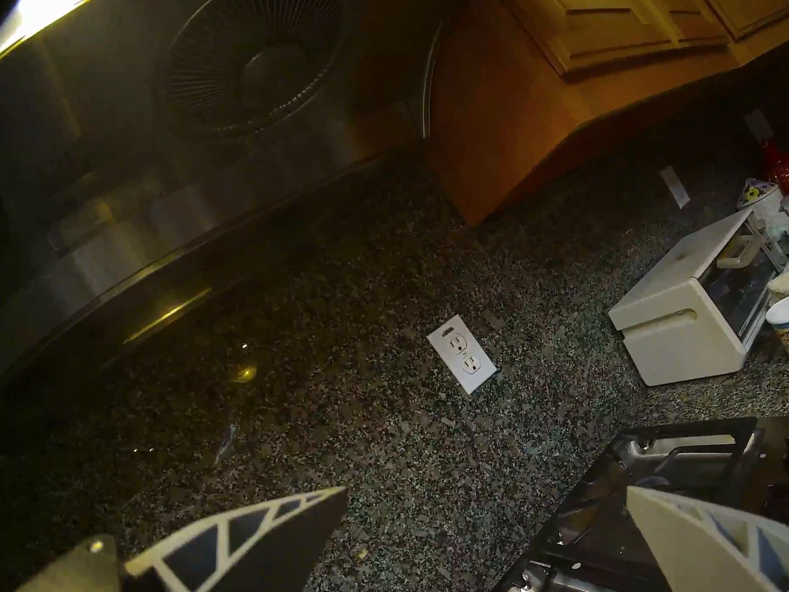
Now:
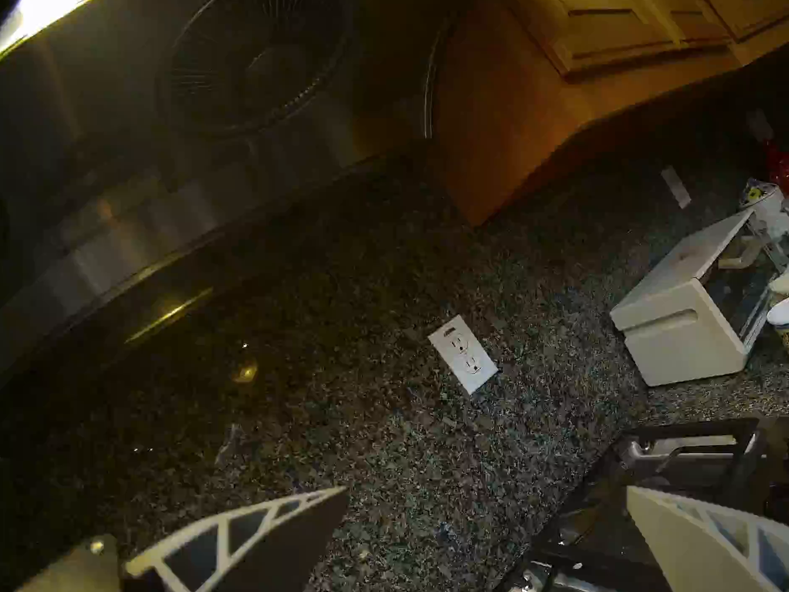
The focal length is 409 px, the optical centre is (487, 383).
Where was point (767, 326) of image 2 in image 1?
[766, 325]
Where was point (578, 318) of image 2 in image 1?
[577, 318]
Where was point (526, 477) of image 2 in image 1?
[524, 477]
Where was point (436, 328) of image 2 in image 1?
[435, 328]
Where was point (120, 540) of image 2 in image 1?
[119, 540]
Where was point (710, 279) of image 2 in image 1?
[708, 279]
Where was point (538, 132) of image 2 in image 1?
[536, 132]
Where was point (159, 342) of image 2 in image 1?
[158, 342]
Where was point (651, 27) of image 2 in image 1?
[649, 26]
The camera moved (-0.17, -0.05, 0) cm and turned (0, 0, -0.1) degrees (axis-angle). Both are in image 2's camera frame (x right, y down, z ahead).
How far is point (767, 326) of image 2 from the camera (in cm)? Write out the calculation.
Match in image 1: (766, 325)
Lens distortion: too large to triangulate
Depth by eye ~ 72.7 cm
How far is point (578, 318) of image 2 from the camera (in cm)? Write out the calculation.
Match in image 1: (577, 318)
Lens distortion: small
With the camera's turn undone = (577, 318) rotated by (0, 0, 0.1) degrees = (577, 318)
Disparity in x = 577 - 578 = -1 px, too small to triangulate
Depth by eye ~ 78.1 cm
